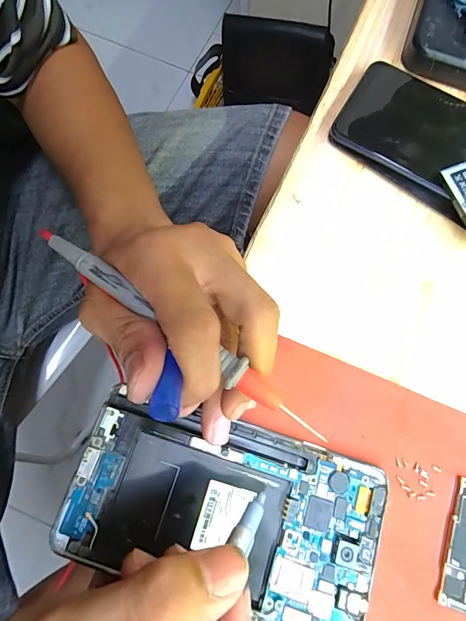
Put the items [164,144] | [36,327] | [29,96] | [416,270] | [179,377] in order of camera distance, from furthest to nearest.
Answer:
[36,327]
[164,144]
[29,96]
[416,270]
[179,377]

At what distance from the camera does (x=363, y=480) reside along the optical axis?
0.623 ft

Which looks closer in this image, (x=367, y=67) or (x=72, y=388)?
(x=367, y=67)

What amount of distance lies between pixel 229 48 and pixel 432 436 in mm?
916

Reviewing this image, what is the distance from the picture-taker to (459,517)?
0.189 metres

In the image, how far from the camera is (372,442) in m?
0.197

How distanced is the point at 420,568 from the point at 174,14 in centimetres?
174.5

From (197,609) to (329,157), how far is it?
0.232 metres

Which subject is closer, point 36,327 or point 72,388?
point 36,327

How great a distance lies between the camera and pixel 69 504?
196 millimetres

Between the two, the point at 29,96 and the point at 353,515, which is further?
the point at 29,96

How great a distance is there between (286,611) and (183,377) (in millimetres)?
126

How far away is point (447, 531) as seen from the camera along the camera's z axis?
18.9 cm

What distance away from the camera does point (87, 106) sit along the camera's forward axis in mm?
260

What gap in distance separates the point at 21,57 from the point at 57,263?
0.200m

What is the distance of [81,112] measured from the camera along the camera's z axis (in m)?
0.256

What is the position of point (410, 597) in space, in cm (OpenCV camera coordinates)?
(8.6, 13.4, 18.9)

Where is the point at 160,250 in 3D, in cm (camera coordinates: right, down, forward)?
(-3.0, -2.7, 15.2)

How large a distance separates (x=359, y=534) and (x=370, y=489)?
20 mm

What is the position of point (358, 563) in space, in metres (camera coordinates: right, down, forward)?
(0.061, 0.116, 0.185)

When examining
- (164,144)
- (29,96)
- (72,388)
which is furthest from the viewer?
(72,388)

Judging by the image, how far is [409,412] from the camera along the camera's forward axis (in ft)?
0.648

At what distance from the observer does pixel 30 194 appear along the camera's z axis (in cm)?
37.3
